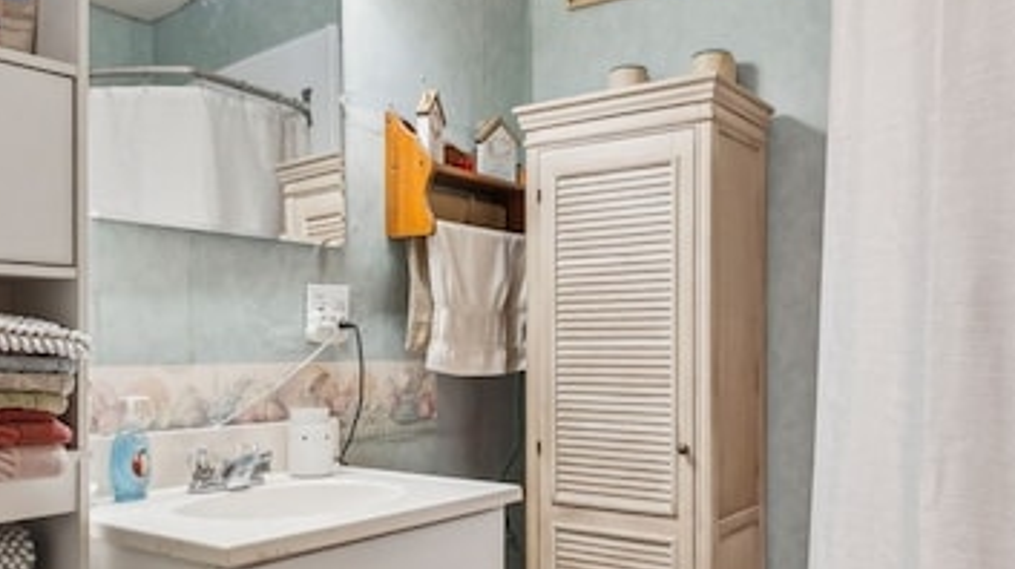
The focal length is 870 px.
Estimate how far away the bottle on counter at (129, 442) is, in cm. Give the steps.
Edges: (129, 396), (129, 502)
Real span: about 18.8 cm
Apparent span = 502 - 396 = 106 px
Depth = focal length * real span / apparent span = 870 * 18.8 / 106 = 154.3 cm
